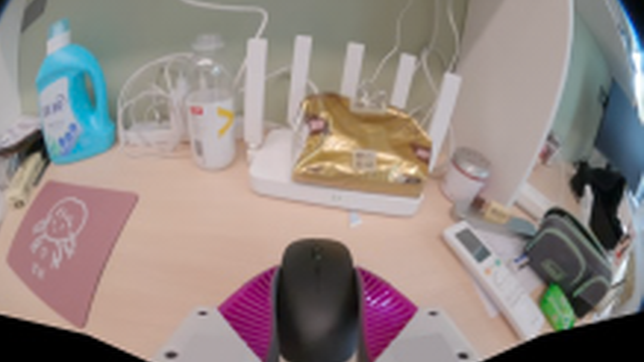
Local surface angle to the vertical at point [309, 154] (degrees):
38°
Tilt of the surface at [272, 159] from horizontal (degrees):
1°
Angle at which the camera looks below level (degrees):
37°
